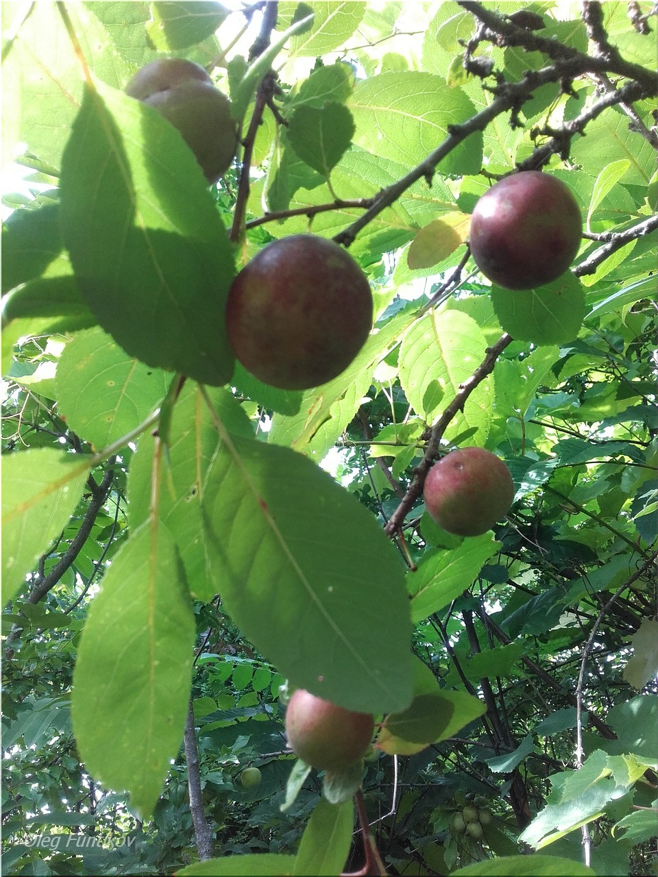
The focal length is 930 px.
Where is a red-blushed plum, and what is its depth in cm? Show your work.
Location: (298, 312)
Endpoints: (269, 384), (332, 241)
Size in the image = sqrt((332 - 269)^2 + (384 - 241)^2) = 156 px
Real size: about 3.3 cm
Depth = focal length * real size / size in the image = 930 * 3.3 / 156 = 19.7 cm
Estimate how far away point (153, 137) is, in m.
0.20
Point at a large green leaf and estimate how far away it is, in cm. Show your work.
Location: (146, 238)
Endpoints: (93, 88), (206, 382)
Size in the image = sqrt((206 - 93)^2 + (382 - 88)^2) = 315 px
Real size: about 6.6 cm
Depth = focal length * real size / size in the image = 930 * 6.6 / 315 = 19.5 cm
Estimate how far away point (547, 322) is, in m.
0.32
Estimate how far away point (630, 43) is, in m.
0.37
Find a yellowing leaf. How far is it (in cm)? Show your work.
Location: (438, 240)
Endpoints: (408, 265), (469, 216)
Size in the image = sqrt((469 - 408)^2 + (265 - 216)^2) = 78 px
Real size: about 2.3 cm
Depth = focal length * real size / size in the image = 930 * 2.3 / 78 = 27.4 cm
